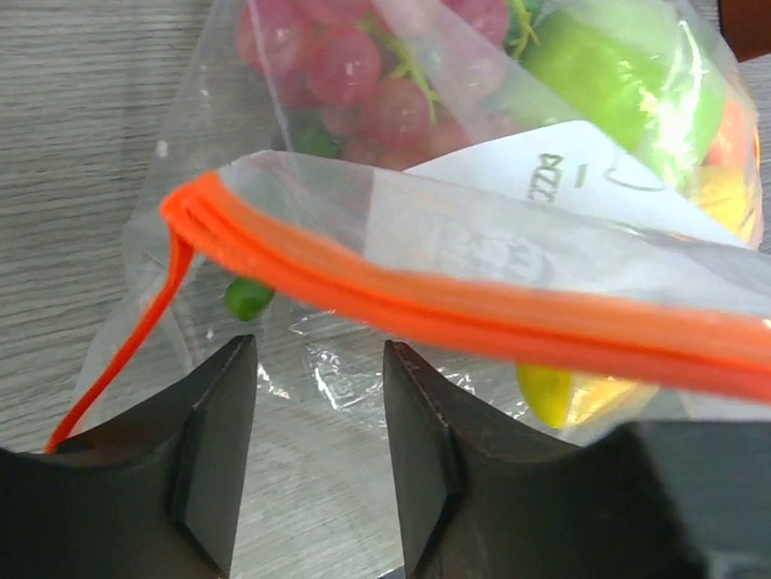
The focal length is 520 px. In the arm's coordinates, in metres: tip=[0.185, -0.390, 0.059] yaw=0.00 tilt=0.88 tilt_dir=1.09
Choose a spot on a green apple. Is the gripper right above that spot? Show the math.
Green apple: pixel (618, 59)
Going straight down, the gripper lands at: (258, 329)
Error right in the picture ≈ 0.091 m
Error up in the picture ≈ 0.087 m
Picture right, in the arm's axes = (cos(yaw), sin(yaw)) = (cos(0.00), sin(0.00)) = (1.000, 0.000)
Picture up, in the arm's axes = (-sin(yaw), cos(yaw)) = (0.000, 1.000)
Move = error right × picture right + error up × picture up = 0.091 × (1.000, 0.000) + 0.087 × (0.000, 1.000) = (0.091, 0.087) m
Goal = tip + move = (0.185, -0.390) + (0.091, 0.087) = (0.276, -0.303) m
Length of the move = √(0.091² + 0.087²) = 0.126 m
Lined up (within 0.02 m)? 0.126 ≥ 0.02, so no
